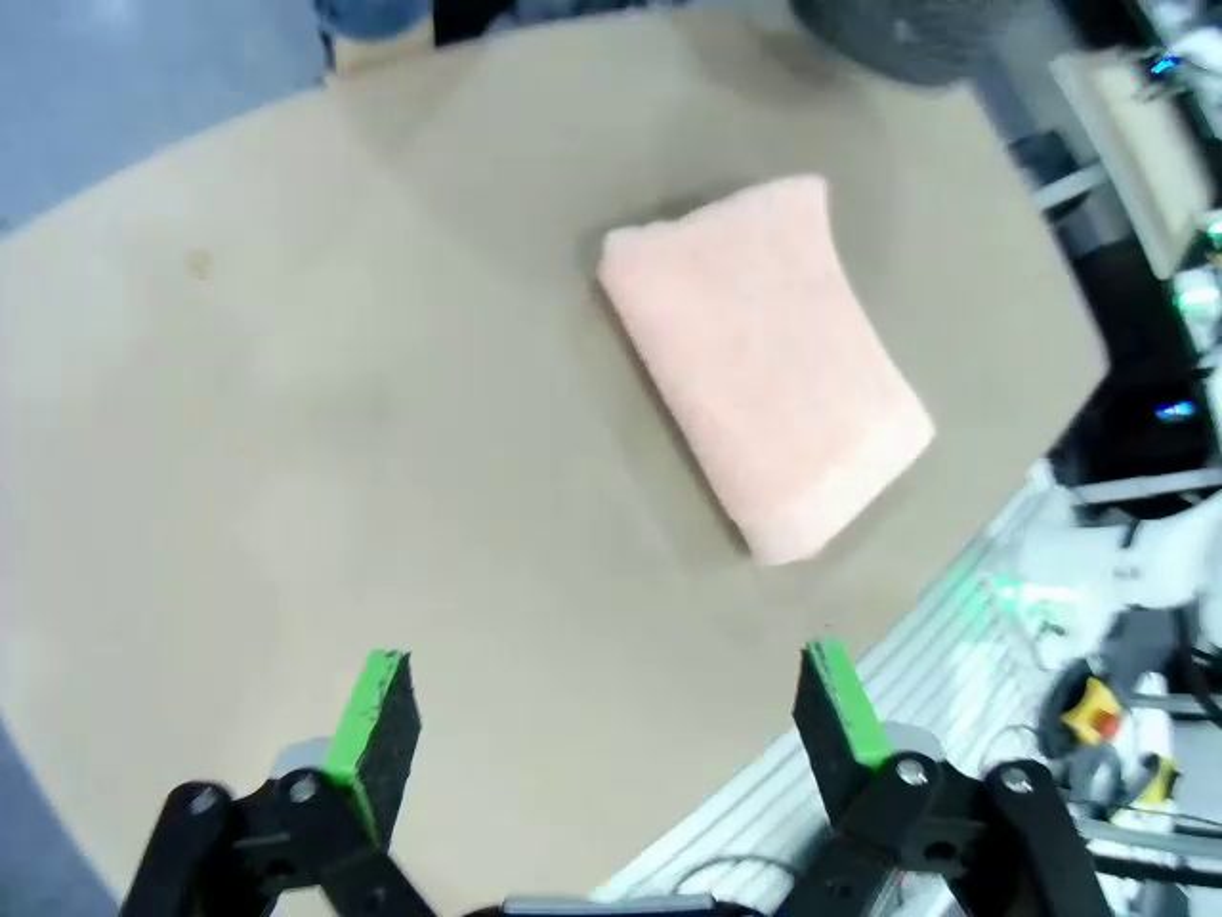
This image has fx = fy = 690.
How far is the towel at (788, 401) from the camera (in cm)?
48.5
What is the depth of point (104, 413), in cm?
34.5
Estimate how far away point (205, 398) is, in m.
0.374
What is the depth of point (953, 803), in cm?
9.4
